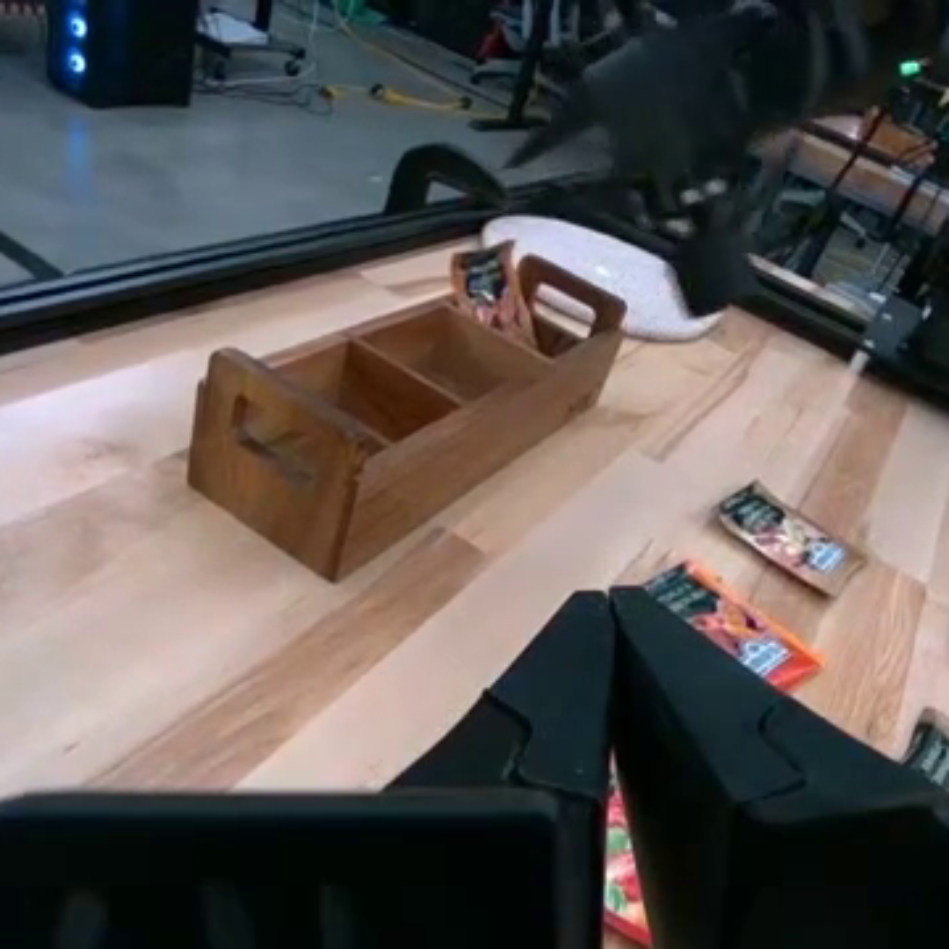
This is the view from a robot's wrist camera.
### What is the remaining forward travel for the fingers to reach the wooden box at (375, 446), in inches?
Still 7.6 inches.

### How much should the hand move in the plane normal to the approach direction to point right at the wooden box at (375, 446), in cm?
Go 6.7 centimetres left and 3.6 centimetres down.

